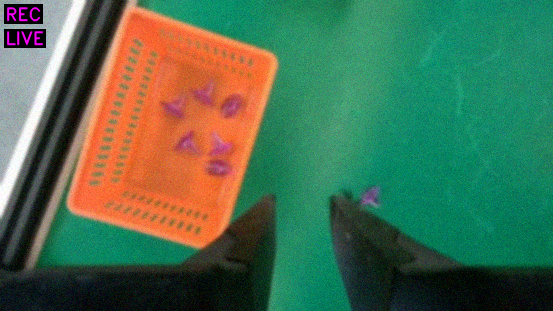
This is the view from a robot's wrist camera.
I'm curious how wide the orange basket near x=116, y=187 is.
Probably around 11.3cm.
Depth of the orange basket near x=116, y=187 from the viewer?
About 23.6cm from the camera.
